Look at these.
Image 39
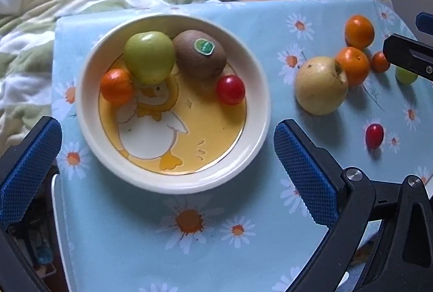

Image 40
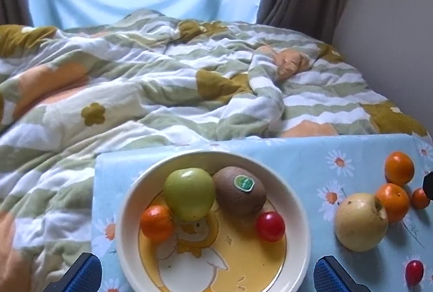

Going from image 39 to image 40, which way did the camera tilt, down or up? up
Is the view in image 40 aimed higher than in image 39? yes
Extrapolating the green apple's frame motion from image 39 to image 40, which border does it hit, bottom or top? bottom
